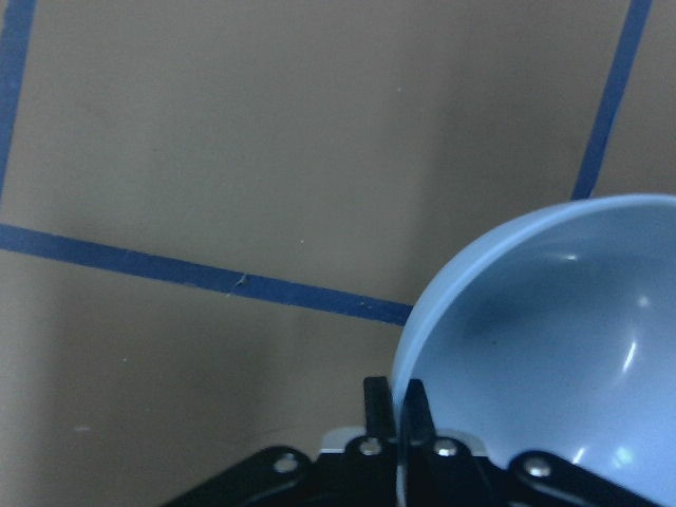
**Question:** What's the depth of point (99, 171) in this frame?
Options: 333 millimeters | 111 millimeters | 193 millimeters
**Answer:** 193 millimeters

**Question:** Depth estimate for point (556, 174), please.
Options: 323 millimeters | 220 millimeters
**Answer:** 220 millimeters

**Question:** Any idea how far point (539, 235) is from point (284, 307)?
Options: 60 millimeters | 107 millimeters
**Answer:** 107 millimeters

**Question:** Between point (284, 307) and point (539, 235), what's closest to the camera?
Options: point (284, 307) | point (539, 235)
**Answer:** point (539, 235)

